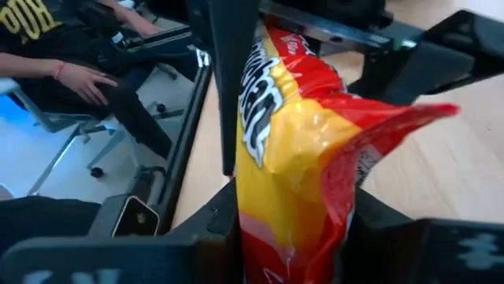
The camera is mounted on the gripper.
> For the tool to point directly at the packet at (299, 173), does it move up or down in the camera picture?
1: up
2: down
1: up
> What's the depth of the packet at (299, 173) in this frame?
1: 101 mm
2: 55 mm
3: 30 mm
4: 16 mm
2: 55 mm
